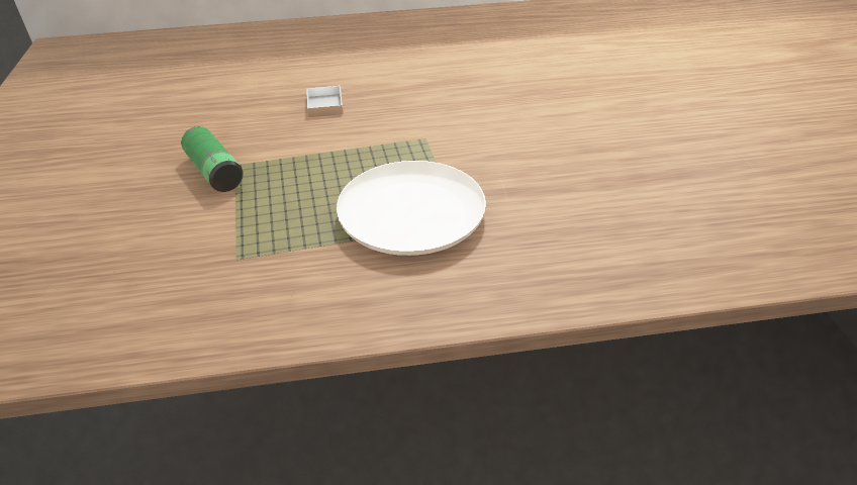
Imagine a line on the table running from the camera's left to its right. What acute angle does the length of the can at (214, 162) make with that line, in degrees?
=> 55 deg
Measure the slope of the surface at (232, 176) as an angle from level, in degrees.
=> 90 deg
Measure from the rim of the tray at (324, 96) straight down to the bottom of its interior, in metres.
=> 0.017 m
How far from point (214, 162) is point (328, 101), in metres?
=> 0.309 m
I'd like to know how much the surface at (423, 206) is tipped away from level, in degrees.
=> 0 deg
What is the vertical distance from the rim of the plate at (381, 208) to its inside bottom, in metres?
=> 0.022 m
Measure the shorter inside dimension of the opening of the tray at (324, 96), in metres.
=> 0.059 m
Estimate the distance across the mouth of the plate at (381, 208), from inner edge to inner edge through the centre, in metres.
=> 0.211 m
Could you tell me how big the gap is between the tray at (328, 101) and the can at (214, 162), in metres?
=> 0.175 m
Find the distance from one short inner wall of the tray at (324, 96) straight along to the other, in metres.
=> 0.073 m
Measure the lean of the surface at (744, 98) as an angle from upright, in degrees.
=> 90 deg
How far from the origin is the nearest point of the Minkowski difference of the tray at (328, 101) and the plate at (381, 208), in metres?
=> 0.220 m
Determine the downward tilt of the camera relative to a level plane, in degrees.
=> 41 deg
